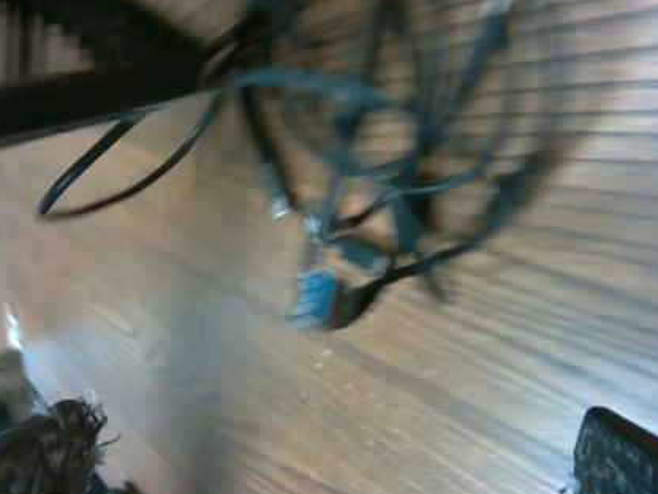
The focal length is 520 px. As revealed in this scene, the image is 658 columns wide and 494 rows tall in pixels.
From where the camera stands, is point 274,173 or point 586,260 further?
point 274,173

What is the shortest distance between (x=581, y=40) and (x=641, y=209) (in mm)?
52

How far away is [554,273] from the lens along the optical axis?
0.167 m

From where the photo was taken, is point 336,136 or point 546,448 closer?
point 546,448

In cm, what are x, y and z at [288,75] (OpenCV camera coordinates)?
(-1.9, -8.1, 24.1)

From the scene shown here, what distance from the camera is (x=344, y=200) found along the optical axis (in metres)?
0.231

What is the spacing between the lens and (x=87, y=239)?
49.0 cm

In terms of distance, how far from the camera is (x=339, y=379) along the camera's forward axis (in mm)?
260

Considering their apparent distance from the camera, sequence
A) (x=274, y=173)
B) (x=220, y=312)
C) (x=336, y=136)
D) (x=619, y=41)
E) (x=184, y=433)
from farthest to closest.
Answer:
1. (x=184, y=433)
2. (x=220, y=312)
3. (x=274, y=173)
4. (x=336, y=136)
5. (x=619, y=41)

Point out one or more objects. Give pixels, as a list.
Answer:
- blue plug (313,298)

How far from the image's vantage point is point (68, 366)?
2.082 feet

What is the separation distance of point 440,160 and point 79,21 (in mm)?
125

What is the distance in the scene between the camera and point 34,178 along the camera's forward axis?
0.580 meters

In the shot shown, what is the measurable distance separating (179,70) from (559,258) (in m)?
0.130

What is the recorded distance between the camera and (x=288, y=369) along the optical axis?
0.290m

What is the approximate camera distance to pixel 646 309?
0.489ft

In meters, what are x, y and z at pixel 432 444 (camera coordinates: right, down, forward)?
(0.045, 0.086, 0.223)

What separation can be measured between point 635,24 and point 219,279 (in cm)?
25.7
